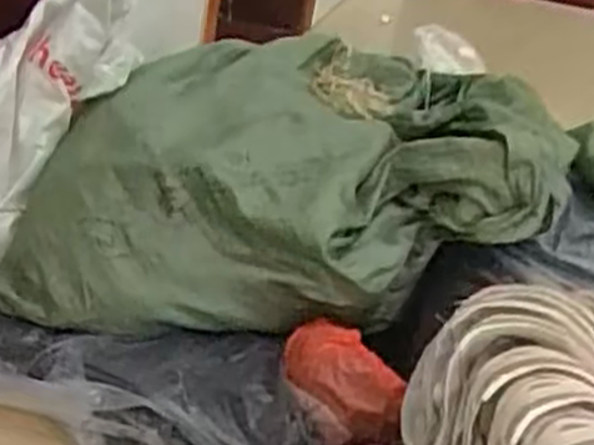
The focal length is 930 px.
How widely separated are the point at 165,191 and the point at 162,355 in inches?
9.05

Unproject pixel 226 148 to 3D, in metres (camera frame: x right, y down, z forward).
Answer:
(-0.093, -0.097, 1.216)

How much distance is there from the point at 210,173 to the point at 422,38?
658 mm

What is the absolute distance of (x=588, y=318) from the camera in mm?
965

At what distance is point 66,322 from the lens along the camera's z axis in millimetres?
1190

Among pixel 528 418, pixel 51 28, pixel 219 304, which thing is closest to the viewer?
pixel 528 418

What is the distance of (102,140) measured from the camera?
125.6 cm

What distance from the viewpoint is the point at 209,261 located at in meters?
1.196

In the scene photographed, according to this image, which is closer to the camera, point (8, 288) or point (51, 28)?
point (8, 288)

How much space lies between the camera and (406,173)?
4.214ft

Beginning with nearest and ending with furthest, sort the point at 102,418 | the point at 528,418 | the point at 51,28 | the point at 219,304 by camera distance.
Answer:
1. the point at 528,418
2. the point at 102,418
3. the point at 219,304
4. the point at 51,28

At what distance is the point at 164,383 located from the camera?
1100 millimetres

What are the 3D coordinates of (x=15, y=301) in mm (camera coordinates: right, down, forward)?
(-385, 108, 1238)

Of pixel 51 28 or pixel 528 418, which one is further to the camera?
pixel 51 28

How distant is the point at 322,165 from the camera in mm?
1233

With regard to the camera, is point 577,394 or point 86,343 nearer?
point 577,394

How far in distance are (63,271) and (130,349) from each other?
0.183 m

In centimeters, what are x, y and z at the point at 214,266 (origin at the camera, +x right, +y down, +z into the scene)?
(-10.7, 5.6, 119.5)

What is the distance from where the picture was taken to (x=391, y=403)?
1.041 metres

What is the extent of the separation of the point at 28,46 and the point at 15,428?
541mm

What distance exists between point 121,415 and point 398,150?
0.524 meters

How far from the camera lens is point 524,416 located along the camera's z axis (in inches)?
31.61

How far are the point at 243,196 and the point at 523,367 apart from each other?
464 millimetres
